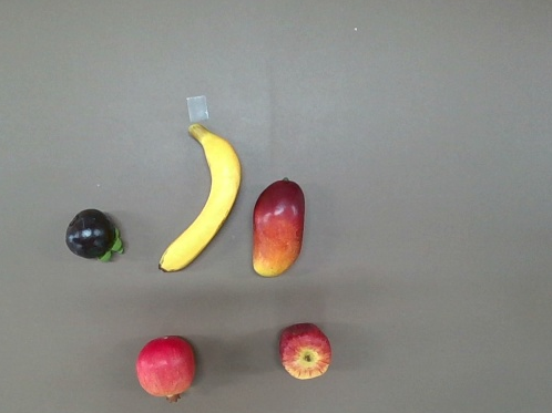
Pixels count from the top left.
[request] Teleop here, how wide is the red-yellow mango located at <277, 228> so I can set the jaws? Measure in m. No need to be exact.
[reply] 0.06m
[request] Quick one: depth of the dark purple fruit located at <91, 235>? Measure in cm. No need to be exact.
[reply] 53cm
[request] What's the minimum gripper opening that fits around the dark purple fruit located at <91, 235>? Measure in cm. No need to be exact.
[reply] 6cm
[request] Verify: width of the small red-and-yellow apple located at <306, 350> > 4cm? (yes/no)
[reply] yes
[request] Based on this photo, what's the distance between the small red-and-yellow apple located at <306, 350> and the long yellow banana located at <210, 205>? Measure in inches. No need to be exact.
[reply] 8in
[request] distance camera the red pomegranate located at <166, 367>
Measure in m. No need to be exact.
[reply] 0.54m
